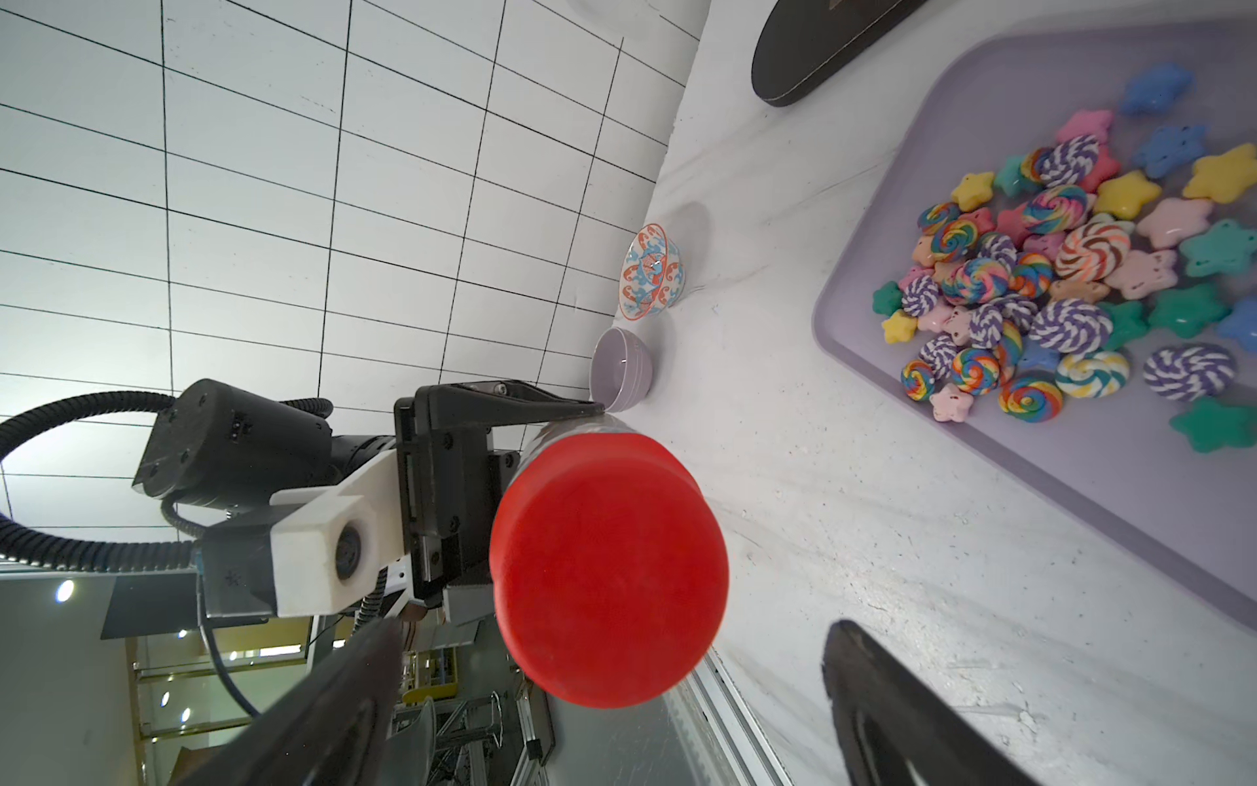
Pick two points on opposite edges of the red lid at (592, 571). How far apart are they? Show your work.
Actual span ≈ 6.0 cm
Edges: (494, 584), (726, 554)
Span in the image = √((726 − 494)² + (584 − 554)²) = 234 px
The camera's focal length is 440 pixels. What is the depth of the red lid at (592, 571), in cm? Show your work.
Distance from the camera = focal length × actual span ÷ span in the image = 440 × 6.0 ÷ 234 = 11.3 cm
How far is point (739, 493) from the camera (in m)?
0.462
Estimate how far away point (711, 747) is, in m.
0.451
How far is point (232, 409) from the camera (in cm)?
21.2
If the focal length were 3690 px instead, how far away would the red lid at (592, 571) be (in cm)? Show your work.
Distance from the camera = focal length × actual span ÷ span in the image = 3690 × 6.0 ÷ 234 = 94.6 cm
